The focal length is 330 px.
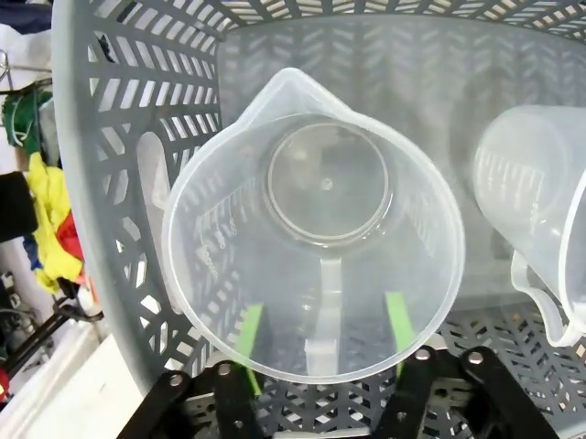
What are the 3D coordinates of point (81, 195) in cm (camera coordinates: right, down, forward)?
(-6.9, -1.0, 9.3)

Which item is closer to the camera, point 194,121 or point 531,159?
point 531,159

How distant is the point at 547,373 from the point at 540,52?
0.679 ft

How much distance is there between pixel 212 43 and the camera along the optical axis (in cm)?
17.4

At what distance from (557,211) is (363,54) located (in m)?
0.137

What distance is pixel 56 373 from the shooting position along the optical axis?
1.131 metres

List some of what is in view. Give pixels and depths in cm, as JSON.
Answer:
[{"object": "grey basket", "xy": [120, 183], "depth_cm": 11.0}]

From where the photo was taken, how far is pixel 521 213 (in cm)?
12.1

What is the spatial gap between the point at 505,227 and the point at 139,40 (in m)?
0.190

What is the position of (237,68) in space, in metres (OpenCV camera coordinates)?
(-0.035, -0.096, 0.187)

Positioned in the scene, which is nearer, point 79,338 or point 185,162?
point 185,162

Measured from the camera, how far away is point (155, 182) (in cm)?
13.3

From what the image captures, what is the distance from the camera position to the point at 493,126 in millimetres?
168

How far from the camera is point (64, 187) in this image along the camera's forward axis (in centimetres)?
103.8

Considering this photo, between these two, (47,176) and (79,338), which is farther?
(79,338)

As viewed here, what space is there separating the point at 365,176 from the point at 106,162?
0.481 ft

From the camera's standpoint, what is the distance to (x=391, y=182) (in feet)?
0.641

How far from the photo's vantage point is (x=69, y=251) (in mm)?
1045
